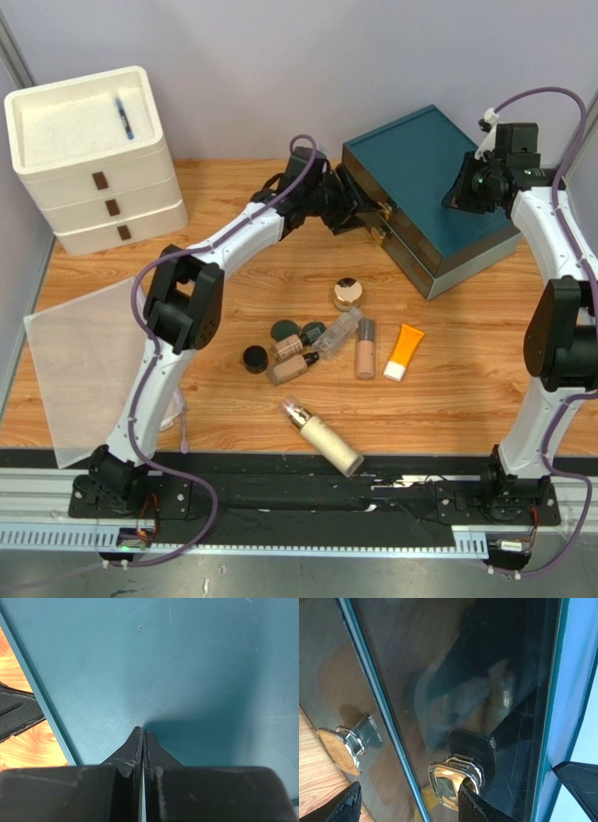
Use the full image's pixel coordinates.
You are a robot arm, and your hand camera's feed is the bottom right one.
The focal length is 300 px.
### how much do we shift the wrist sideways to center the fingers on the gold latch @ x=449, y=783
right by 2.2 cm

### distance from camera to the gold latch @ x=449, y=783?
16.3 cm

